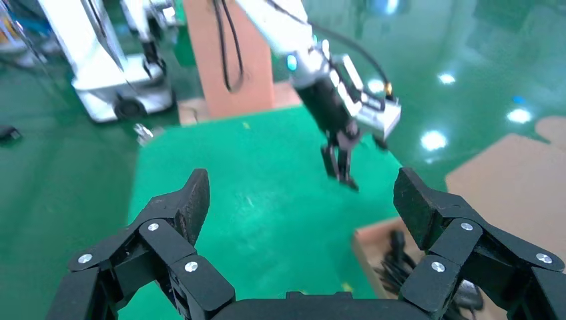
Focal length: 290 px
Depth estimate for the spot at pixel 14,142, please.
1959 mm from the camera.
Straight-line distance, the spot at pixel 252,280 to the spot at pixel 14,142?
I'd say 2350 mm.
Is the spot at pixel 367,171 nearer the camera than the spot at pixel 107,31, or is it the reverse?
The spot at pixel 367,171 is closer.
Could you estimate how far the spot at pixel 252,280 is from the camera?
Around 467 mm.
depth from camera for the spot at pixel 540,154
Looks like 446 mm.
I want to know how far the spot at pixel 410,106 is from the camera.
Roughly 1906 mm from the viewpoint.
